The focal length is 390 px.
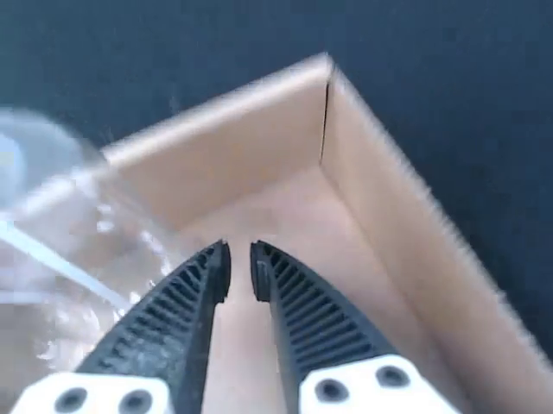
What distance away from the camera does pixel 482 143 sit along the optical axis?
0.181 meters

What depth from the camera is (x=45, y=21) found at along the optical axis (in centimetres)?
22.9

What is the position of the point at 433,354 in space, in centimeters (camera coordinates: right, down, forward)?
(6.3, 5.9, 15.2)

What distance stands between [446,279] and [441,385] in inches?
2.11

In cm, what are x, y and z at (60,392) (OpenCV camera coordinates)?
(-3.9, 3.5, 7.3)

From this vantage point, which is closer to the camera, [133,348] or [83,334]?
[133,348]

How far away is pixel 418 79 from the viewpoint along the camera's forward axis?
0.197 metres

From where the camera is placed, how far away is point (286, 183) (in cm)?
18.7

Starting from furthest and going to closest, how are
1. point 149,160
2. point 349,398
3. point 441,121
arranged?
point 441,121
point 149,160
point 349,398

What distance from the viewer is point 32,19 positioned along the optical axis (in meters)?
0.231

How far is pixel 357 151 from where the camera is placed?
14.2cm

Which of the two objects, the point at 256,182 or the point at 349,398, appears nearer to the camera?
the point at 349,398

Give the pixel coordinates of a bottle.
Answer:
[60,190]

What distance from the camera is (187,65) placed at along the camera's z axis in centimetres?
21.0

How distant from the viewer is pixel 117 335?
0.089 m

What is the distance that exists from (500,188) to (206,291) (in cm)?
13.9

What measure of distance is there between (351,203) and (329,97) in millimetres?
50

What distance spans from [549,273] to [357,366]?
0.396 ft
